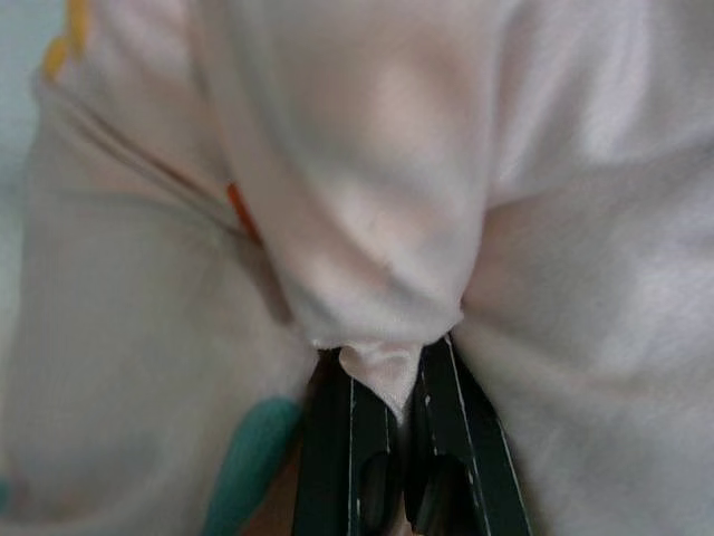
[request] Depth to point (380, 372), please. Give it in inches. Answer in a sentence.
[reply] In camera coordinates, point (380, 372) has a depth of 2.7 inches.
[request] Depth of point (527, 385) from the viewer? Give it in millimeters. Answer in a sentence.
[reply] The distance from the camera to point (527, 385) is 72 millimeters.
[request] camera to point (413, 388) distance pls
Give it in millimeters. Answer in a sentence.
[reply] The z-distance from the camera to point (413, 388) is 67 millimeters.
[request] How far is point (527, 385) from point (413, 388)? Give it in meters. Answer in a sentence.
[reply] The estimated distance from point (413, 388) to point (527, 385) is 0.019 meters.
